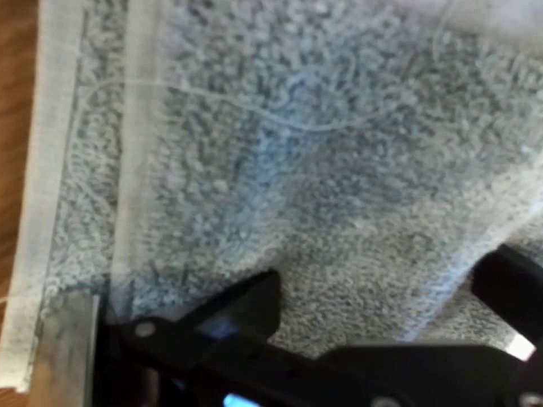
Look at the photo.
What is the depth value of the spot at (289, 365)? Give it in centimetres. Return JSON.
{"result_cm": 8}
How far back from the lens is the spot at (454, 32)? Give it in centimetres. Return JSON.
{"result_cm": 10}
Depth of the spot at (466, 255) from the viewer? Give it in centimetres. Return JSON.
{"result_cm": 12}
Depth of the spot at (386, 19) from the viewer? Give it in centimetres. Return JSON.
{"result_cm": 9}
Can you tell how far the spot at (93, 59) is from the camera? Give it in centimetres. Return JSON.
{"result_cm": 9}
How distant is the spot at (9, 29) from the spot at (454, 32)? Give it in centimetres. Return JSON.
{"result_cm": 9}
